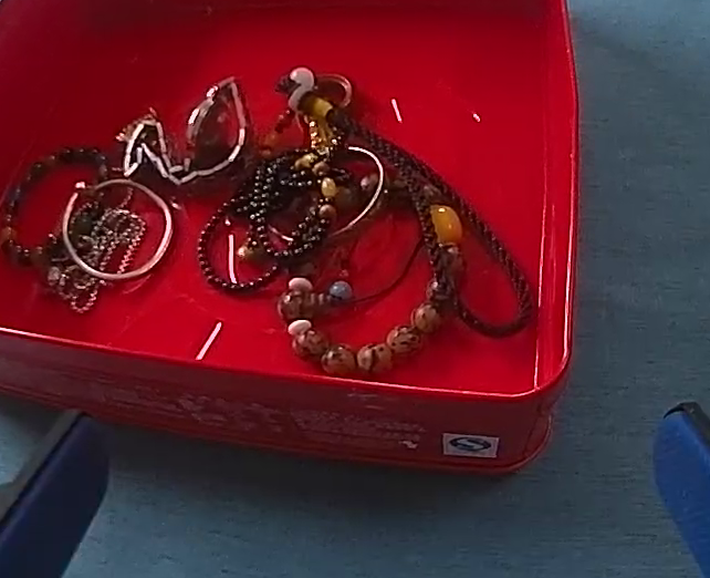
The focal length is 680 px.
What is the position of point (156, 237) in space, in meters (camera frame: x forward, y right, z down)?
(0.269, -0.081, -0.020)

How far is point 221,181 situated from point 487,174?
0.11 m

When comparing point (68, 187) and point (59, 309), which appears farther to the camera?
point (68, 187)

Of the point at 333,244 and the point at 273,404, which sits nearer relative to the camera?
the point at 273,404

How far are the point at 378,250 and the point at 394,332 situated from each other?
0.04m

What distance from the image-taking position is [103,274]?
25.8 cm

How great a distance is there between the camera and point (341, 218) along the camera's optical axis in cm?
25.3

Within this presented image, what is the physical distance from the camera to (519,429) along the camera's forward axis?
16.8cm

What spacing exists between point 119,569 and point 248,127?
17.4 centimetres

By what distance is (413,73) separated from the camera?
0.30 m

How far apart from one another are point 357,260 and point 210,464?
90 mm

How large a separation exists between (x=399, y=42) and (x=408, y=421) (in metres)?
0.20

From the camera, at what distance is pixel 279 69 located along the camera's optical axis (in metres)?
0.31

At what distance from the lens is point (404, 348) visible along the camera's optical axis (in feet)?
0.73

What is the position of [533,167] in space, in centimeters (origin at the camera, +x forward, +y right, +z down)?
(26.1, 7.1, -4.8)

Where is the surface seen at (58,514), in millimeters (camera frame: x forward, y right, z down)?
(92, -45, 35)

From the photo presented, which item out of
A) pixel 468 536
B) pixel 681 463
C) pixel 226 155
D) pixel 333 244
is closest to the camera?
pixel 681 463

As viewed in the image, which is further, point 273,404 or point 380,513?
point 380,513

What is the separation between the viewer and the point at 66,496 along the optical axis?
96mm

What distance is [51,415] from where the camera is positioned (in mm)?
236

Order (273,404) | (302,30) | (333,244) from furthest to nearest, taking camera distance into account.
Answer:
(302,30) → (333,244) → (273,404)

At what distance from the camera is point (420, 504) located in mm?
205

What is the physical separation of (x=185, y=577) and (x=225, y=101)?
180 millimetres
